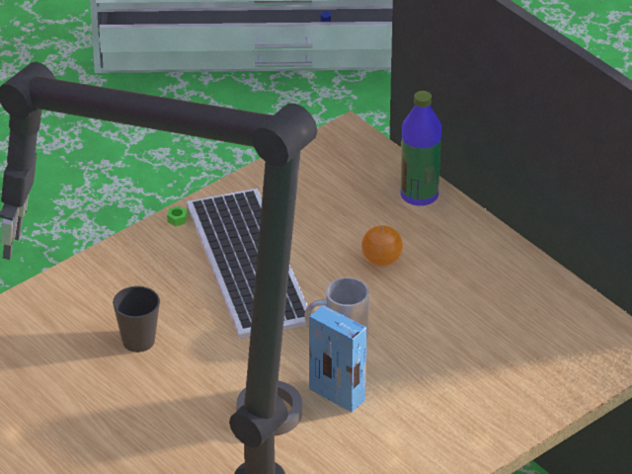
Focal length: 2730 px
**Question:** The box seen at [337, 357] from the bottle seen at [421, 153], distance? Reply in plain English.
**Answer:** The direct distance between the box seen at [337, 357] and the bottle seen at [421, 153] works out to 0.52 m.

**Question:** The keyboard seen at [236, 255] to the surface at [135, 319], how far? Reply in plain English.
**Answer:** The distance of the keyboard seen at [236, 255] from the surface at [135, 319] is about 0.30 m.

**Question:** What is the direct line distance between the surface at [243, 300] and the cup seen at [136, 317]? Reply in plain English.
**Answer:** The surface at [243, 300] and the cup seen at [136, 317] are 0.22 m apart.

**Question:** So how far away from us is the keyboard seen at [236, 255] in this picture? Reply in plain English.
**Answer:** Looking through the camera, the keyboard seen at [236, 255] is about 4.71 m away.

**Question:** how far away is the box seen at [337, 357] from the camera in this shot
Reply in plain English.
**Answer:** The z-distance from the camera to the box seen at [337, 357] is 4.38 m.

